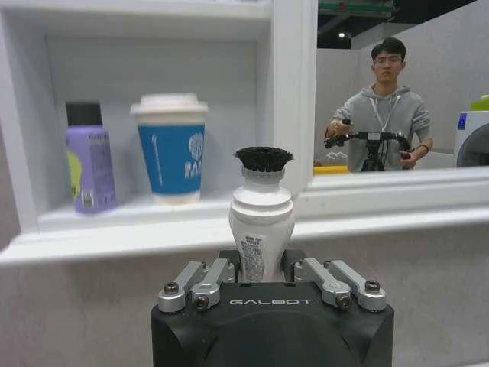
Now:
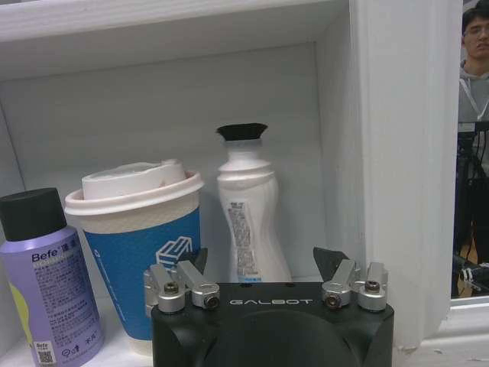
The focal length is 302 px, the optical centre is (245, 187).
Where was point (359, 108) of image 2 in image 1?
[270, 71]
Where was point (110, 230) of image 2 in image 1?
[140, 122]
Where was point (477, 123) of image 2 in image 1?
[381, 133]
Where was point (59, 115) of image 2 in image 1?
[89, 64]
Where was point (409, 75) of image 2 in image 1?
[292, 58]
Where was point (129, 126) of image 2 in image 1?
[136, 77]
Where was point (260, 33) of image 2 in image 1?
[225, 31]
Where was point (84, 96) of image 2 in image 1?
[108, 54]
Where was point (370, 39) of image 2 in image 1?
[276, 40]
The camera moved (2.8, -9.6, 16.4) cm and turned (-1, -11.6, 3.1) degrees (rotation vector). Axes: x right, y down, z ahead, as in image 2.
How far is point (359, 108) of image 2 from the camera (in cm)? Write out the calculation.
Match in image 1: (270, 71)
Lens distortion: small
With the camera's turn undone = (270, 71) rotated by (1, 11.6, -3.1) degrees = (327, 58)
Parallax in y = 58 - 108 = -50 px
Pixels from centre = 58 - 187 = -129 px
Depth = (focal length * move down - pixels from centre * move ahead) / parallax = (302 * (-9.6) - (-129) * 16.4) / (-50) = (-2899.2 - (-2115.6)) / (-50) = -783.6 / (-50) = 15.7 cm
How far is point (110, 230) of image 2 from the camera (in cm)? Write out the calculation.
Match in image 1: (140, 122)
Lens distortion: small
With the camera's turn undone = (140, 122) rotated by (1, 11.6, -3.1) degrees = (201, 124)
Parallax in y = 124 - 230 = -106 px
Pixels from centre = 124 - 187 = -63 px
Depth = (focal length * move down - pixels from centre * move ahead) / parallax = (302 * (-9.6) - (-63) * 16.4) / (-106) = (-2899.2 - (-1033.2)) / (-106) = -1866 / (-106) = 17.6 cm
